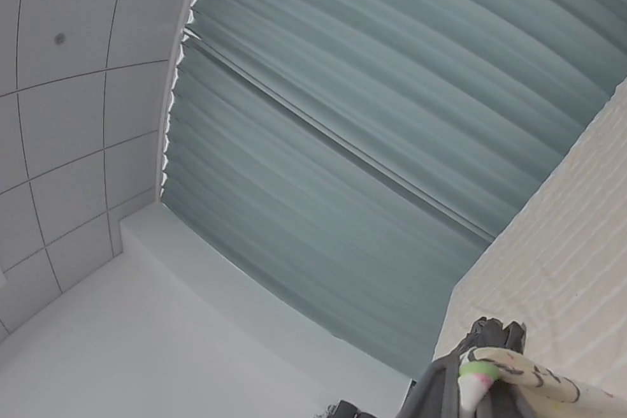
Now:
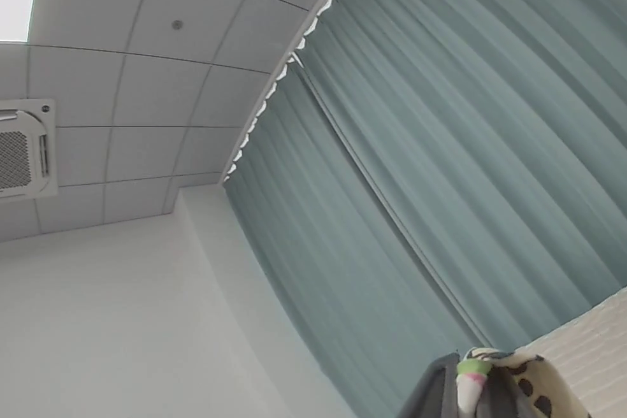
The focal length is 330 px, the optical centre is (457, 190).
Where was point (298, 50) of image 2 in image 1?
[190, 24]
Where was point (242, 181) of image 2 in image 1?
[179, 185]
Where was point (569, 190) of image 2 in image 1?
[510, 55]
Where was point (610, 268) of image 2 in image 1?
[571, 116]
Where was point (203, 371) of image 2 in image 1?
[223, 389]
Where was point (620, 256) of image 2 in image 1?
[575, 103]
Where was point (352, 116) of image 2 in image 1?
[269, 65]
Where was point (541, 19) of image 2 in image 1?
out of view
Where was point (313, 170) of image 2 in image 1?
[248, 137]
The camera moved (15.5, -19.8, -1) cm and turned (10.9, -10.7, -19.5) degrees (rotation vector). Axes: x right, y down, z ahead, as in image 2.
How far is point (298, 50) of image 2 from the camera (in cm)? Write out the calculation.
In image 1: (190, 24)
Lens distortion: too large to triangulate
Depth by eye ~ 227.0 cm
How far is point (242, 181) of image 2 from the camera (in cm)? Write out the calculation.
In image 1: (179, 185)
Lens distortion: too large to triangulate
Depth by eye ~ 275.4 cm
